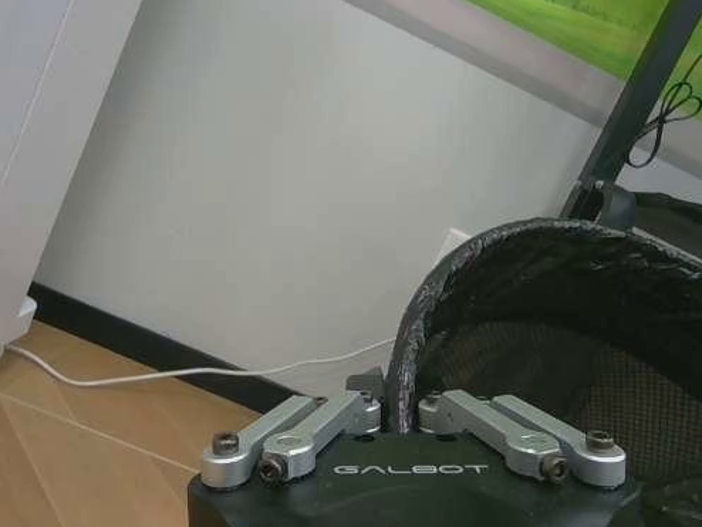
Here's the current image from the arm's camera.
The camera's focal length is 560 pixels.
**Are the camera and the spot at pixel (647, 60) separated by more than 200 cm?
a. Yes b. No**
b

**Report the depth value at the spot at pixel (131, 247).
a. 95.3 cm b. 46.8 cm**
a

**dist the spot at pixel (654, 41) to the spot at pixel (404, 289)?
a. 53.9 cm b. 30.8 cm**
a

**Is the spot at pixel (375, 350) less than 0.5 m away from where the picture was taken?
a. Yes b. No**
b

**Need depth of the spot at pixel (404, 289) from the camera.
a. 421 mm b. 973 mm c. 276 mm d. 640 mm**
b

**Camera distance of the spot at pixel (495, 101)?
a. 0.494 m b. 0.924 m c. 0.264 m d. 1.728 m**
b

